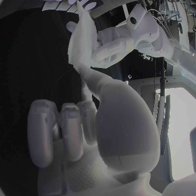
I'd like to know the distance between pixel (162, 120) and pixel (55, 71). (Unit: cm) Use a full sentence.
Answer:
Measured in 3D, the distance from pixel (162, 120) to pixel (55, 71) is 91.8 centimetres.
How far from the camera would you say pixel (38, 64) is? (Unit: cm) Use a full sentence.
Answer:
The scene depth at pixel (38, 64) is 42.3 centimetres.
Compute the depth of pixel (162, 107) in camera coordinates. (Unit: cm) Use a full sentence.
Answer:
Pixel (162, 107) has a depth from the camera of 41.3 centimetres.
